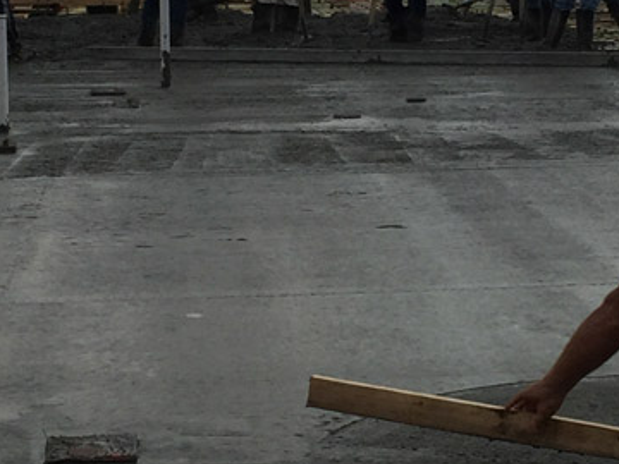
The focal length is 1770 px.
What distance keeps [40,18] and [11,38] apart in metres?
4.57

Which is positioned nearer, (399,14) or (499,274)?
(499,274)

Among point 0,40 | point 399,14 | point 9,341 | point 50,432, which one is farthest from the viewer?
point 399,14

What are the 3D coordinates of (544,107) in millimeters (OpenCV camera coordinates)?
(1725, -916, 12963)

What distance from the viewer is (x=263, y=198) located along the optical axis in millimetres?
9472

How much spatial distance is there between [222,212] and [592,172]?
7.53 ft

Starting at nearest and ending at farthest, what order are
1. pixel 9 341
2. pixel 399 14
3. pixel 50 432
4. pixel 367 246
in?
pixel 50 432 → pixel 9 341 → pixel 367 246 → pixel 399 14

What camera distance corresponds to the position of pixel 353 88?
1435cm

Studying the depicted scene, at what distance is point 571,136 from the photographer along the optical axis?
1148cm

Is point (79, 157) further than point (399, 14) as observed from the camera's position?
No

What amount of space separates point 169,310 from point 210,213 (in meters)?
2.00

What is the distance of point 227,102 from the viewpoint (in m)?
13.4

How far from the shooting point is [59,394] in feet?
19.5

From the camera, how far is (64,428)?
220 inches

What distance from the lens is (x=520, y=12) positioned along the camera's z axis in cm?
1847

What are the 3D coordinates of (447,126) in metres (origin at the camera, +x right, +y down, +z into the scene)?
(0.94, -0.72, 12.05)

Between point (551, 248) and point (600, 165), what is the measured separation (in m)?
2.28

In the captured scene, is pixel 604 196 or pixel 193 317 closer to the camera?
pixel 193 317

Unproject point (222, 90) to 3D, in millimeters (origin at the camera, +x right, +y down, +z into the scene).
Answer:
(-696, -1138, 14225)

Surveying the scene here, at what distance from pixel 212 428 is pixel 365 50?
1101 cm

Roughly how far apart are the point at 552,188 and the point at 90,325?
3587mm

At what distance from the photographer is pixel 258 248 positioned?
823cm

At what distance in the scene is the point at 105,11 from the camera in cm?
2144
